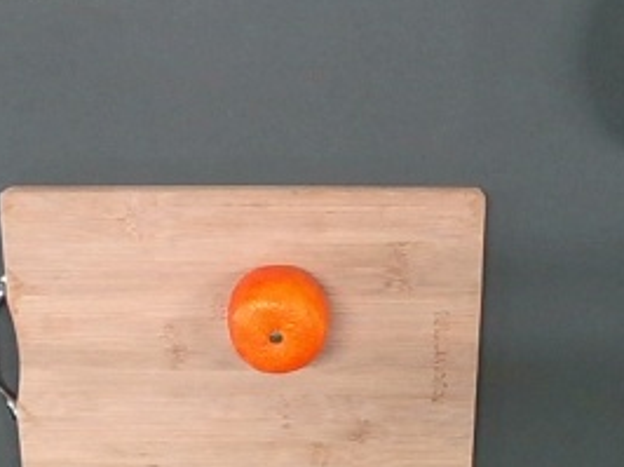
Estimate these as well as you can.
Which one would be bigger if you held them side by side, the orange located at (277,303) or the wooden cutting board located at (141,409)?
the wooden cutting board
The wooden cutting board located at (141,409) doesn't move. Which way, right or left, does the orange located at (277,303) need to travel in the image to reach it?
left
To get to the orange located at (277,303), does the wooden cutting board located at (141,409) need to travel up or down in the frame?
up
